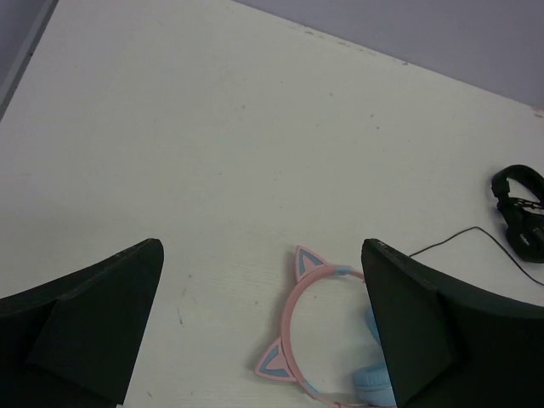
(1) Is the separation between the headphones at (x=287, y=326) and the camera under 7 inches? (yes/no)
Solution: no
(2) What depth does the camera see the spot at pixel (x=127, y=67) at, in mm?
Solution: approximately 498 millimetres
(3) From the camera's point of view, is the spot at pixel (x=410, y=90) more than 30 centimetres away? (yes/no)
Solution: yes
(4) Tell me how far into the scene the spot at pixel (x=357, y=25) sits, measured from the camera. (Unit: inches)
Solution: approximately 26.0 inches
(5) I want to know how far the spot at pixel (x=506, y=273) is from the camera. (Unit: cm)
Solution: approximately 59.1 centimetres
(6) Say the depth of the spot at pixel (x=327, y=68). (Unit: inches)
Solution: approximately 25.1 inches
